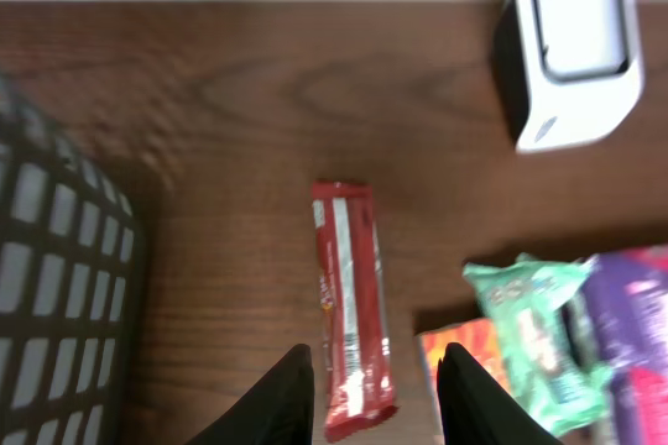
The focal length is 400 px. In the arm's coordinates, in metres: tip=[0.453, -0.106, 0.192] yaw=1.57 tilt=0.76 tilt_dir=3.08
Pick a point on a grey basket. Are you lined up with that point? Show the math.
Grey basket: pixel (59, 240)
Spot straight below the gripper: (357, 355)
Error right in the picture ≈ -0.146 m
Error up in the picture ≈ 0.052 m
Picture right, in the arm's axes = (cos(yaw), sin(yaw)) = (cos(1.57), sin(1.57)) = (0.001, 1.000)
Picture up, in the arm's axes = (-sin(yaw), cos(yaw)) = (-1.000, 0.001)
Move = error right * picture right + error up * picture up = -0.146 * (0.001, 1.000) + 0.052 * (-1.000, 0.001) = (-0.052, -0.146) m
Goal = tip + move = (0.453, -0.106) + (-0.052, -0.146) = (0.401, -0.252) m
Length of the move = sqrt((-0.052)^2 + (-0.146)^2) = 0.155 m
Lined up (within 0.02 m)? 0.155 >= 0.02, so no
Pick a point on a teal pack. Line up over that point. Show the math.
Teal pack: pixel (525, 291)
Spot straight below the gripper: (357, 355)
Error right in the picture ≈ 0.108 m
Error up in the picture ≈ 0.041 m
Picture right, in the arm's axes = (cos(yaw), sin(yaw)) = (cos(1.57), sin(1.57)) = (0.001, 1.000)
Picture up, in the arm's axes = (-sin(yaw), cos(yaw)) = (-1.000, 0.001)
Move = error right * picture right + error up * picture up = 0.108 * (0.001, 1.000) + 0.041 * (-1.000, 0.001) = (-0.041, 0.108) m
Goal = tip + move = (0.453, -0.106) + (-0.041, 0.108) = (0.412, 0.002) m
Length of the move = sqrt((-0.041)^2 + 0.108^2) = 0.116 m
Already lined up (within 0.02 m)? 0.116 >= 0.02, so no
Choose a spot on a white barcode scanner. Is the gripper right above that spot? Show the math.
White barcode scanner: pixel (568, 69)
Spot straight below the gripper: (357, 355)
Error right in the picture ≈ 0.147 m
Error up in the picture ≈ 0.197 m
Picture right, in the arm's axes = (cos(yaw), sin(yaw)) = (cos(1.57), sin(1.57)) = (0.001, 1.000)
Picture up, in the arm's axes = (-sin(yaw), cos(yaw)) = (-1.000, 0.001)
Move = error right * picture right + error up * picture up = 0.147 * (0.001, 1.000) + 0.197 * (-1.000, 0.001) = (-0.197, 0.147) m
Goal = tip + move = (0.453, -0.106) + (-0.197, 0.147) = (0.256, 0.041) m
Length of the move = sqrt((-0.197)^2 + 0.147^2) = 0.246 m
Lined up (within 0.02 m)? 0.246 >= 0.02, so no
